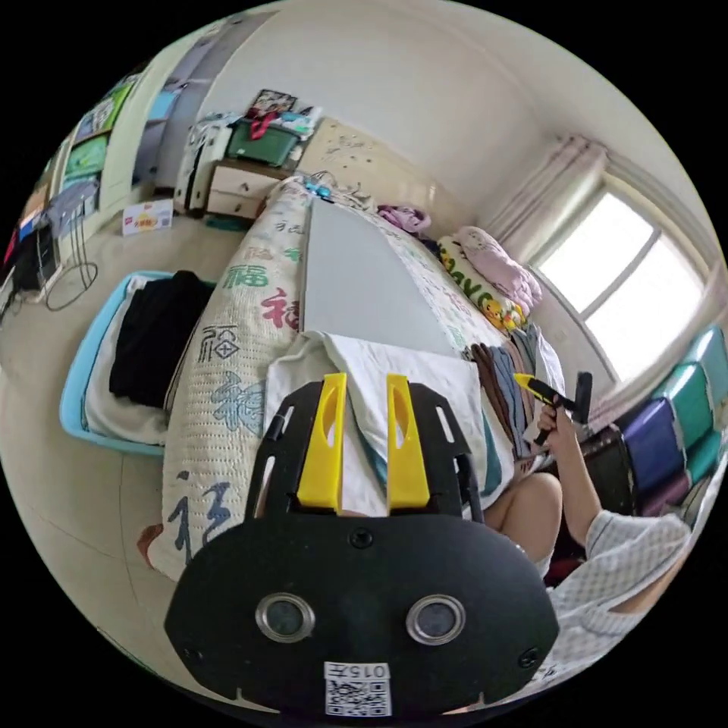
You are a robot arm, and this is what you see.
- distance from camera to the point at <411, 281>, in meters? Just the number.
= 1.006
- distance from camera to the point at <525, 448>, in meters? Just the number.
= 0.622
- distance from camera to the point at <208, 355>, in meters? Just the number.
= 0.316
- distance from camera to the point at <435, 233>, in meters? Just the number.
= 2.496
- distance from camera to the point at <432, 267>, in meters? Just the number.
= 1.617
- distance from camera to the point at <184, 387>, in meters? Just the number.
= 0.275
